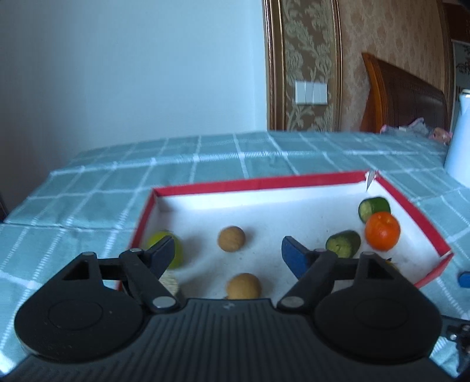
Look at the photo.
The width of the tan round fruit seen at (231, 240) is 1.0 inches.
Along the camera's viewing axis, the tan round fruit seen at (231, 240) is 7.8 inches out.
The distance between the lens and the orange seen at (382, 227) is 7.1 inches.
